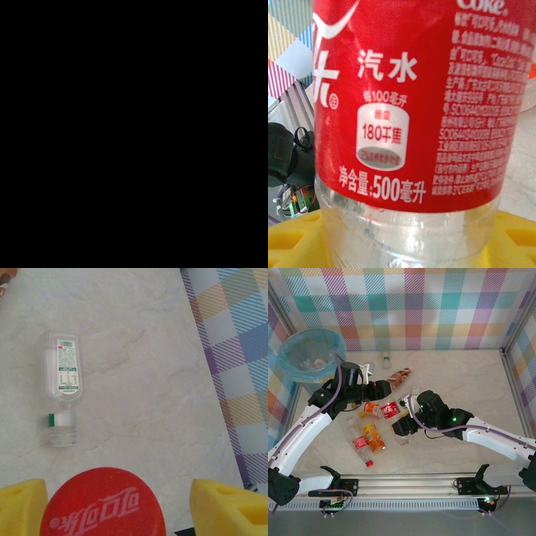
Question: Say the depth of the point at [185, 271]. [centimeters]
Answer: approximately 81.9 centimetres

Question: What's the camera depth reading for the point at [39, 495], in centimeters?
Answer: approximately 8.4 centimetres

Question: Need the closer of the red cap located at [101, 513] and the point at [194, 380] to the camera.
Answer: the red cap located at [101, 513]

Question: Estimate how far from the lens the point at [87, 420] is. [centimeters]
Answer: approximately 41.2 centimetres

Question: I need to know which is nearer the camera, the point at [106, 366] or the point at [14, 439].
Answer: the point at [14, 439]

Question: Measure how far the red cap located at [101, 513] and the point at [106, 366] are from each other. [centimeters]
Answer: approximately 41.4 centimetres

Question: Find the real distance, not the image one, between the point at [194, 380] and the point at [185, 271]. [centimeters]
Answer: approximately 41.0 centimetres

